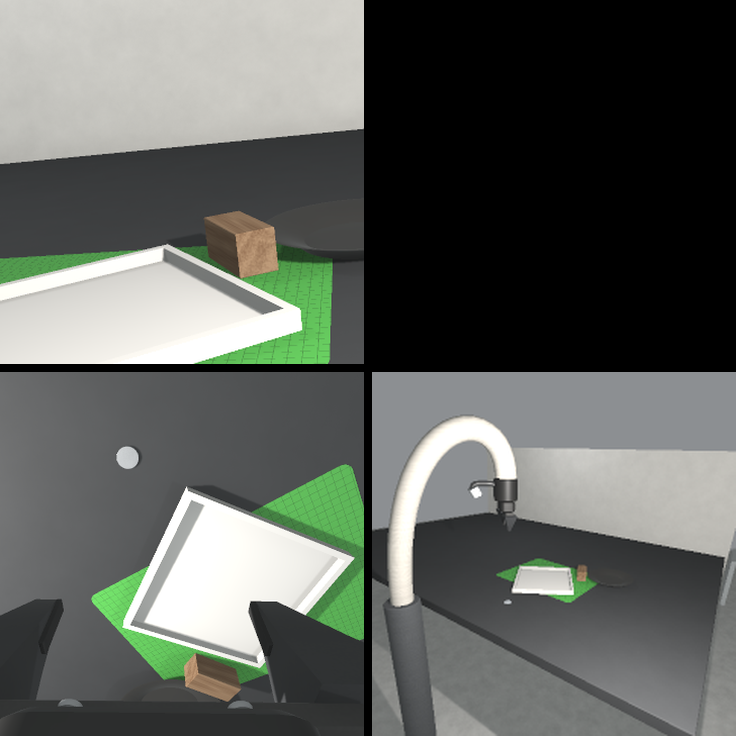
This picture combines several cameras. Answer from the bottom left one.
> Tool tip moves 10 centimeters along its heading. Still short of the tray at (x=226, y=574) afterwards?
Yep
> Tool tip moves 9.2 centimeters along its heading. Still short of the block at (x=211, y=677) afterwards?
Yep
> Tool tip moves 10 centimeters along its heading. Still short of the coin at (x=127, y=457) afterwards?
Yep
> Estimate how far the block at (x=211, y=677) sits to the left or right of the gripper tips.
7.5 centimeters to the right
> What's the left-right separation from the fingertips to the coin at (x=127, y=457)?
2.8 centimeters to the left
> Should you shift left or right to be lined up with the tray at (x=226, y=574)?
Right
